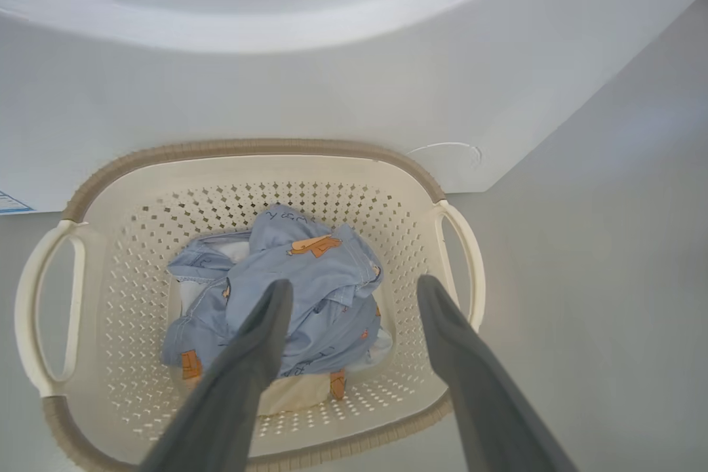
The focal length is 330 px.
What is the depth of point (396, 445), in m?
0.32
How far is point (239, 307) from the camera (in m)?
0.27
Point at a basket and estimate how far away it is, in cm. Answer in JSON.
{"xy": [173, 194], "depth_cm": 26.8}
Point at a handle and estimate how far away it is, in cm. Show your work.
Position in the image: (45, 381)
Opposite edges: (39, 393), (55, 227)
Apparent size = √((55 - 39)² + (393 - 227)²) = 167 px
Actual size ≈ 9.8 cm
Depth = focal length · actual size / apparent size = 330 · 9.8 / 167 = 19.4 cm
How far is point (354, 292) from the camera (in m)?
0.28
